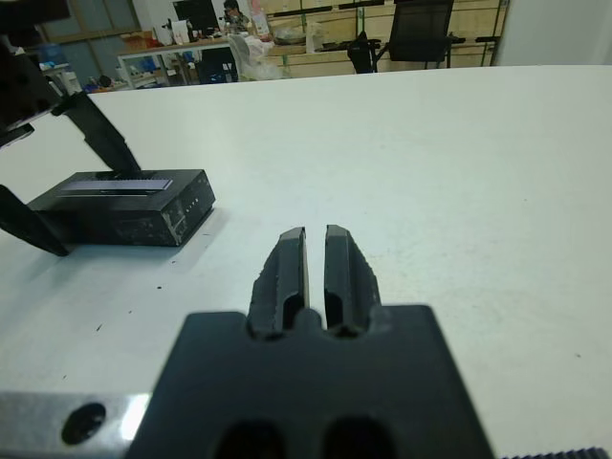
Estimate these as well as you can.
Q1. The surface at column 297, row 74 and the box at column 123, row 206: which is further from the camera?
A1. surface at column 297, row 74

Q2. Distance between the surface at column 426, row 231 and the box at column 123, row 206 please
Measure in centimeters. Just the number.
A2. 18.5

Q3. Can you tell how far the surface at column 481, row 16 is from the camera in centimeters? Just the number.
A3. 216.2

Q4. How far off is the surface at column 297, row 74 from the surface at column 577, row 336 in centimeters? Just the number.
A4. 298.6

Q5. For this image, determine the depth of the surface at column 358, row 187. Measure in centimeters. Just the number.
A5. 22.1

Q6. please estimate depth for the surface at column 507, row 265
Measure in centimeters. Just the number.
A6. 14.3

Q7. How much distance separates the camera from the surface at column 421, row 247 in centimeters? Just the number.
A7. 16.0

